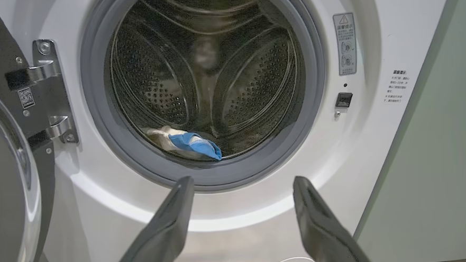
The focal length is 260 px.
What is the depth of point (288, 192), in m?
0.456
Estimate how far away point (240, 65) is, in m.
0.395
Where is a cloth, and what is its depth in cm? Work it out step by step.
Location: (180, 142)
Opposite edges: (146, 133), (221, 152)
Size in the image = √((221 − 146)² + (152 − 133)²) = 77 px
Real size ≈ 13.5 cm
Depth = focal length × real size ÷ size in the image = 260 × 13.5 ÷ 77 = 45.6 cm
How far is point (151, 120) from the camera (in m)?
0.443
